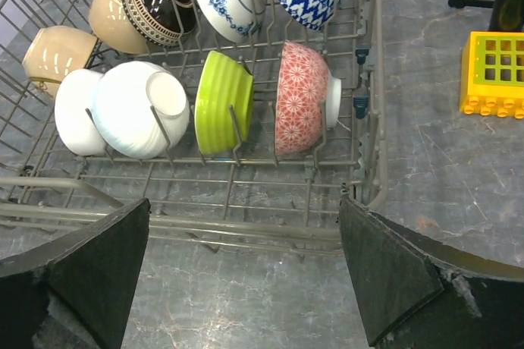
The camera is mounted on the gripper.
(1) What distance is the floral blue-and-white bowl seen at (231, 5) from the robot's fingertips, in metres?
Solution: about 0.338 m
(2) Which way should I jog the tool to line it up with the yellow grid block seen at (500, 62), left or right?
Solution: right
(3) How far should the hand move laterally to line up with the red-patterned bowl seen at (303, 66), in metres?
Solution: right: 0.051 m
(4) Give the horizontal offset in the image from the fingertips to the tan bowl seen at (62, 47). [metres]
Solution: left: 0.246 m
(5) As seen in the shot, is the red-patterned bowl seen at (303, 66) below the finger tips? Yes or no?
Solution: no
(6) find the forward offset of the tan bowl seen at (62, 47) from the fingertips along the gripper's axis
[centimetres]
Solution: about 32.0 cm
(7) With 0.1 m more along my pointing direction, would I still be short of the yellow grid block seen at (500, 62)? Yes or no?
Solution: yes
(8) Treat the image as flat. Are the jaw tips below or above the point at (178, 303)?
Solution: above
